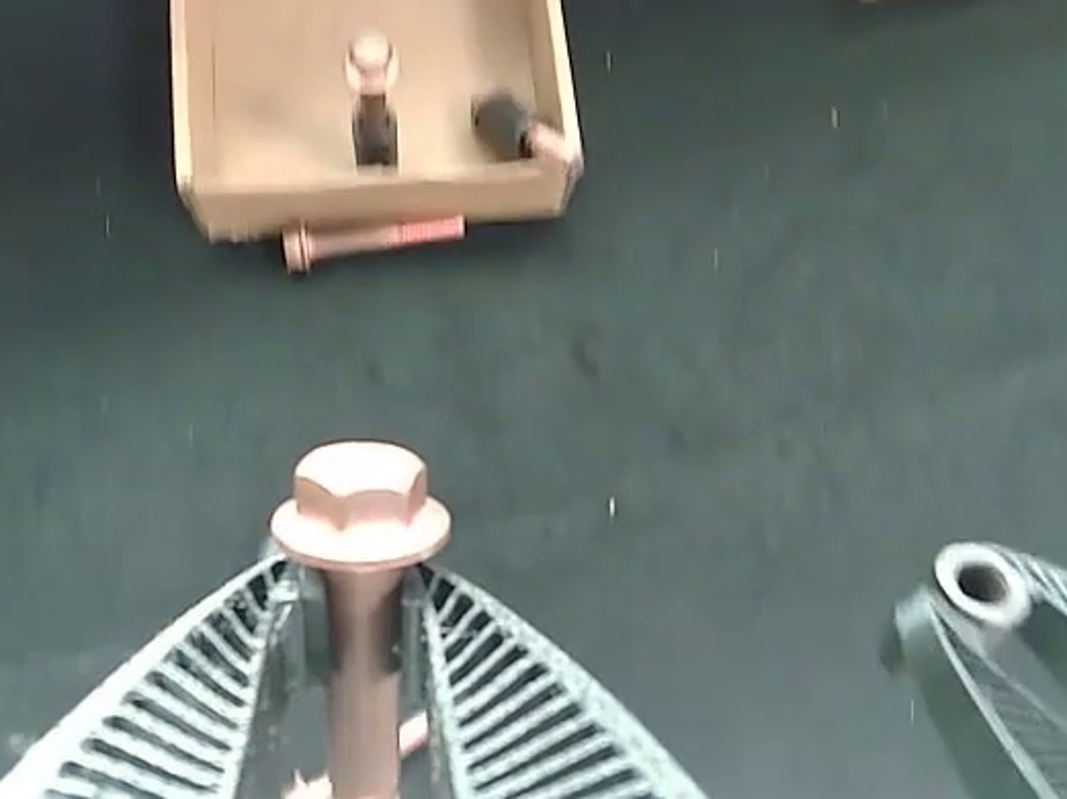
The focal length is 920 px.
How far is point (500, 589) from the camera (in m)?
0.371
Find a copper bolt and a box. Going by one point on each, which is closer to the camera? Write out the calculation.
Copper bolt: at (306, 248), depth ≈ 44.0 cm
Box: at (261, 33), depth ≈ 49.5 cm
Comparison: 44.0 < 49.5
Closer to the camera: copper bolt
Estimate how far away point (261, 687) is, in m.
0.104
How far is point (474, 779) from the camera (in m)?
0.092
